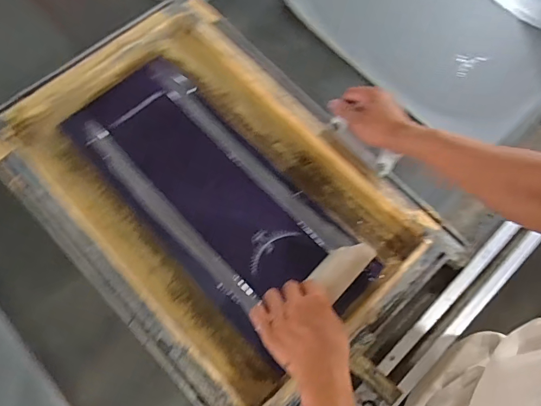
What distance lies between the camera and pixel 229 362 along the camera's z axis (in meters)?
0.535

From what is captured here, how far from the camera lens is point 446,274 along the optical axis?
1.875 ft

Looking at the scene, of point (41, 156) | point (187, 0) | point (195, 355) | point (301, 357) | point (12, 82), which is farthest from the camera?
point (12, 82)

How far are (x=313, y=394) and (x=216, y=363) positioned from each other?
18.7 cm

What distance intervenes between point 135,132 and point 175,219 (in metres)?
0.160

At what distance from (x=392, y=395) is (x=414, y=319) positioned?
0.116 metres

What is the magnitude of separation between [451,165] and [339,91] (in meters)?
0.339

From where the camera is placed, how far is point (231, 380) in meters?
0.523

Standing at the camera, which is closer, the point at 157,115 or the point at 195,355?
the point at 195,355

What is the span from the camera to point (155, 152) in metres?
0.643

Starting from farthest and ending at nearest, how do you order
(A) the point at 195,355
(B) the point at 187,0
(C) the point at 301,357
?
(B) the point at 187,0 → (A) the point at 195,355 → (C) the point at 301,357

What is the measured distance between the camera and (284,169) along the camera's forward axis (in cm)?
64.6

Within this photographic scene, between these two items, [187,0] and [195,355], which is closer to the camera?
[195,355]

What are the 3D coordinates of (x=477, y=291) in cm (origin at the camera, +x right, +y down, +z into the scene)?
(29.9, 12.8, 56.1)

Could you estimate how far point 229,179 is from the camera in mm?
630

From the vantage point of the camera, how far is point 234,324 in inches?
22.14

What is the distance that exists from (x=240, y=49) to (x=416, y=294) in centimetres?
47.8

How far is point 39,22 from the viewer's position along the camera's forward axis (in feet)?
2.741

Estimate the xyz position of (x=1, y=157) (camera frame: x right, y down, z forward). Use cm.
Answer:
(-39.0, -6.4, 59.6)

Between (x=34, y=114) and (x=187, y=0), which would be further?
(x=187, y=0)

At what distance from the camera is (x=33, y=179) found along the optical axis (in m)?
0.592

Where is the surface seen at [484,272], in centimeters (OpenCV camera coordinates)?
(31.2, 10.2, 56.9)

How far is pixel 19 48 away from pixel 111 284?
609 mm
